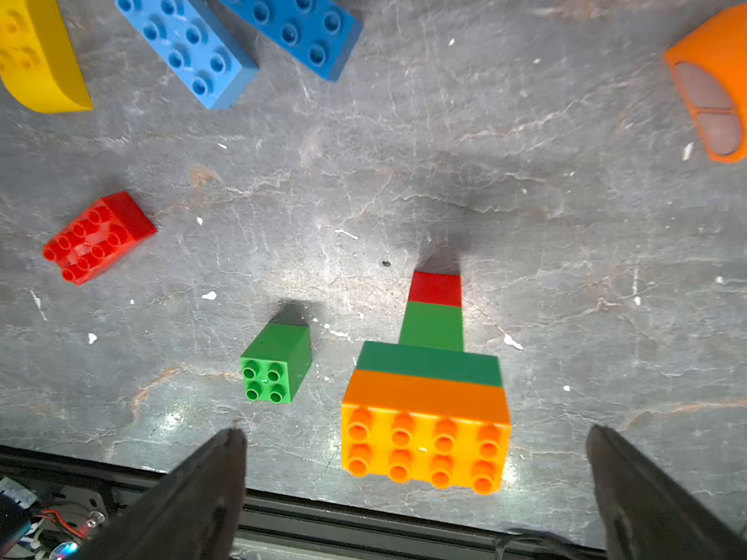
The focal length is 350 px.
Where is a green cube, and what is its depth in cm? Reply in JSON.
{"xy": [433, 324], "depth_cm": 18.4}
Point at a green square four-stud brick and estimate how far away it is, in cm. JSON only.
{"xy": [276, 361], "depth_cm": 22.6}
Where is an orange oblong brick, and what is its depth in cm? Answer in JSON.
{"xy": [745, 66], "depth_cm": 15.3}
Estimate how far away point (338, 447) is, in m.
0.300
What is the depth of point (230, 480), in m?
0.086
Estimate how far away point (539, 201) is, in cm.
21.5
